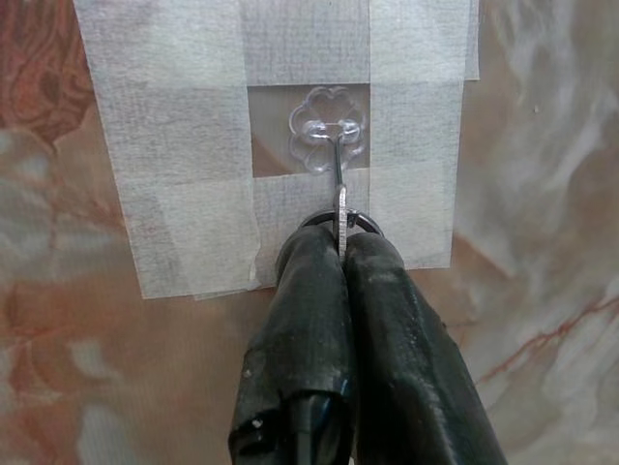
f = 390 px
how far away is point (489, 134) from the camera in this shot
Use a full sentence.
The camera is separated from point (489, 134) by 130mm.
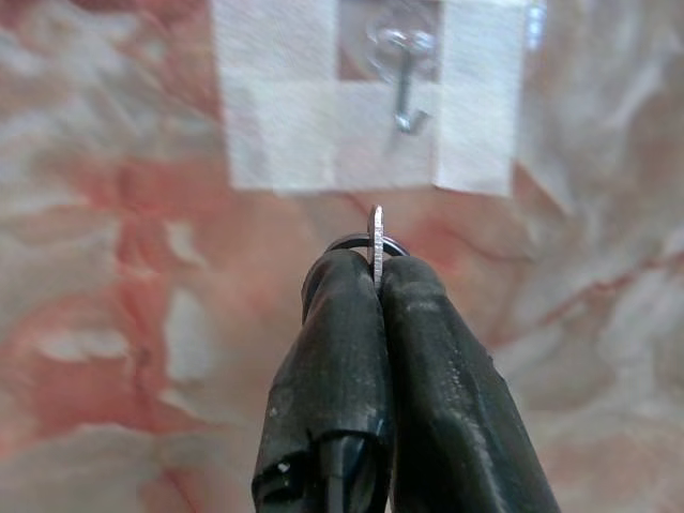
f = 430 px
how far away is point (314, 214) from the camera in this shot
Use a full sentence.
The camera is separated from point (314, 214) by 145mm.
